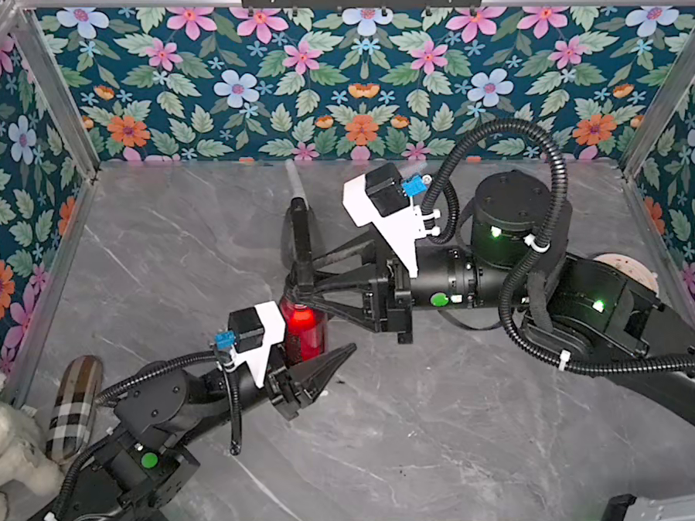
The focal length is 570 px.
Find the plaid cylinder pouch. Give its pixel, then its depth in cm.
(69, 434), 83.5 cm
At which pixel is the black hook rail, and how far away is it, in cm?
(291, 0), 93.0 cm
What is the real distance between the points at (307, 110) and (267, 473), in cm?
68.4
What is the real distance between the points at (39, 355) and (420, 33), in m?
0.872
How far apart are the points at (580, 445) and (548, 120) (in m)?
0.645
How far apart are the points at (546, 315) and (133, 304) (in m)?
0.782
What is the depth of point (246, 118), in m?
1.178
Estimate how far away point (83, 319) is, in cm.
99.9
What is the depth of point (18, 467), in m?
0.765
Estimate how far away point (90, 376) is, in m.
0.896
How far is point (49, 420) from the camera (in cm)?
86.4
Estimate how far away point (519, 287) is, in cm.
47.1
